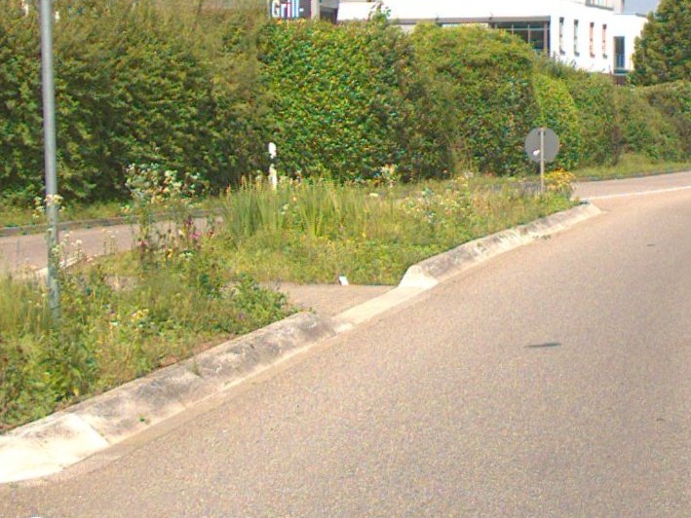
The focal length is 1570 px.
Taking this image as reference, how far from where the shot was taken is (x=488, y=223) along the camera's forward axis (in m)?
19.5

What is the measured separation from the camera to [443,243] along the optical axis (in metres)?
16.9

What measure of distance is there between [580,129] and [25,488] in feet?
141

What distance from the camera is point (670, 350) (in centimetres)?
1057

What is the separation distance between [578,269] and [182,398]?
7.61 meters

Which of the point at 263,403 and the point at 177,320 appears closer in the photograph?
the point at 263,403

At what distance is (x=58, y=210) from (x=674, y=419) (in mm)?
17728

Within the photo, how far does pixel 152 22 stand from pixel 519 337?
58.1 ft

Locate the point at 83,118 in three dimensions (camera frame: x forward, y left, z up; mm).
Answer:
(25922, 4218, 2186)

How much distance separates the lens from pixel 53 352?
8942mm

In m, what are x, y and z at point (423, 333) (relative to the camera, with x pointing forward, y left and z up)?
(11.47, -0.57, -0.52)

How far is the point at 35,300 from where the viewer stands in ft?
35.0

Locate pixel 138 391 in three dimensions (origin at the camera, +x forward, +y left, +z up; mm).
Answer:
(8799, 1112, -680)

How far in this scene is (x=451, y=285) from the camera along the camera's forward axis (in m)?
14.4

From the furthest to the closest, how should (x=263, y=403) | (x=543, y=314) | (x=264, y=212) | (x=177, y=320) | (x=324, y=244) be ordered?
(x=264, y=212)
(x=324, y=244)
(x=543, y=314)
(x=177, y=320)
(x=263, y=403)

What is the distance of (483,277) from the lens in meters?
15.1

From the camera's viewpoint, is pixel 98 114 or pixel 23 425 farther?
pixel 98 114

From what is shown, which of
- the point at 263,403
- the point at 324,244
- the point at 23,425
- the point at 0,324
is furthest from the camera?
the point at 324,244

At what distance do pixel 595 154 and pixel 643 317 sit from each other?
40099 mm

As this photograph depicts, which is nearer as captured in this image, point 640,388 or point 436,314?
point 640,388

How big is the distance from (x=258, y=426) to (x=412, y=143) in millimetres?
28966

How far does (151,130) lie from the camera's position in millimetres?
27472

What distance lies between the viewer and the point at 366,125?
114 ft
